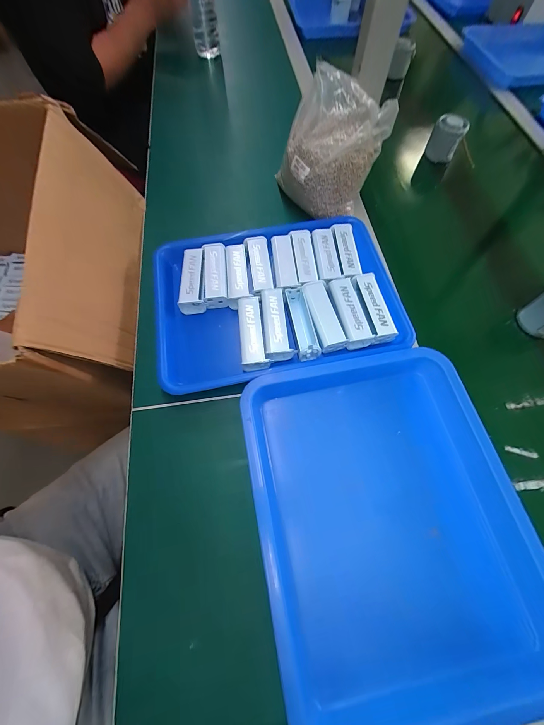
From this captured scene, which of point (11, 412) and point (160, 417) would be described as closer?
point (160, 417)

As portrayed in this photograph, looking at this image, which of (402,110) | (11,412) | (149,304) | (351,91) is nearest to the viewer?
(351,91)

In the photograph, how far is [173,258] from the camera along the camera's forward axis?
0.45 m

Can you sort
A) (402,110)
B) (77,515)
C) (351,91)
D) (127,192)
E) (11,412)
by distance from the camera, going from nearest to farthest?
(351,91), (77,515), (127,192), (11,412), (402,110)

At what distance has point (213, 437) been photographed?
418 mm

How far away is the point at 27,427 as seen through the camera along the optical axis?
2.222ft

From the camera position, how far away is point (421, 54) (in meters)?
1.31

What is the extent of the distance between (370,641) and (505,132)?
1.67 meters

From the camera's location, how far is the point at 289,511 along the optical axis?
376mm

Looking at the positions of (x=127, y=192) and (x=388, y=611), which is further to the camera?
(x=127, y=192)

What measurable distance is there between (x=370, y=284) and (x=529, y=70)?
34.30 inches

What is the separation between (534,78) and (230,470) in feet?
3.80

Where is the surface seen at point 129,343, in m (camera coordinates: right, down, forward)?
(-0.206, -0.027, 0.421)

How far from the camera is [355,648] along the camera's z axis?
0.29m

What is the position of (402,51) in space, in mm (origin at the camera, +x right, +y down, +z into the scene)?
(305, -729, 680)

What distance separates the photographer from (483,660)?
268mm

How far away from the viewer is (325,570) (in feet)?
1.13

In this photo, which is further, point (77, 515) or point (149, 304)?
point (149, 304)

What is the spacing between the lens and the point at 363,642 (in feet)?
0.96

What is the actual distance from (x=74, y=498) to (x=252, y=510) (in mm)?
301

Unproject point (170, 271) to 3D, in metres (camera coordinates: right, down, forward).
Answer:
(-0.159, -0.143, 0.455)

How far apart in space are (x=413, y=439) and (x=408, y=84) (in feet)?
6.28

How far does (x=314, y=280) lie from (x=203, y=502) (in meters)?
0.35
